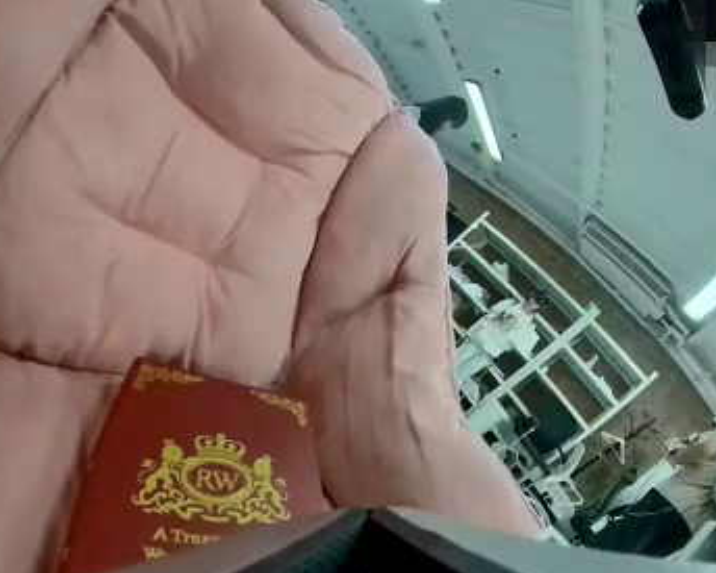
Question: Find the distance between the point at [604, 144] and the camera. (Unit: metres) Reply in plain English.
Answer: Close to 2.617 meters.

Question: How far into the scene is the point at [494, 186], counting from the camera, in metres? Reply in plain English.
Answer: It's roughly 4.915 meters from the lens.

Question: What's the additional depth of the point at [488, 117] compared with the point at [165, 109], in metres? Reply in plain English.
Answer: 3.229 meters behind.

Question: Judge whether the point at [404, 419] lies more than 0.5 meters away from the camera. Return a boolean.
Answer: false

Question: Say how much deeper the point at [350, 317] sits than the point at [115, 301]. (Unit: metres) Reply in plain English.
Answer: The point at [350, 317] is 0.156 meters farther back.

